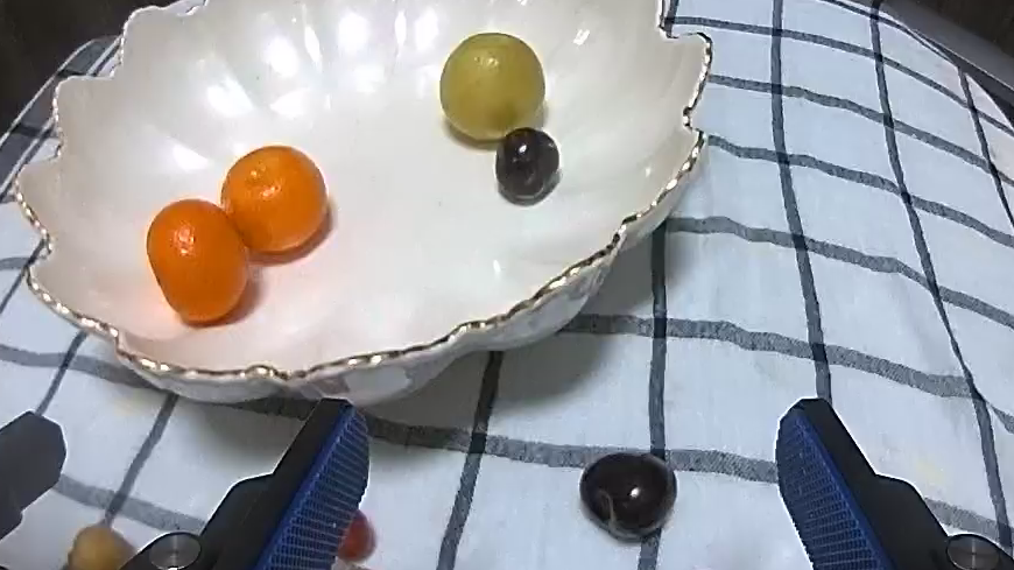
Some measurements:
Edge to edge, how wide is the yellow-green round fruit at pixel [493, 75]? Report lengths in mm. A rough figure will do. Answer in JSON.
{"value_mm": 46}
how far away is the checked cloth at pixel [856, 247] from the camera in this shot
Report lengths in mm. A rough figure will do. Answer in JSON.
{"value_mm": 276}
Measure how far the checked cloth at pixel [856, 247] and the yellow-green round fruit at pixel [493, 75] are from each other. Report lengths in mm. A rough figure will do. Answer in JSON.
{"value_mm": 166}
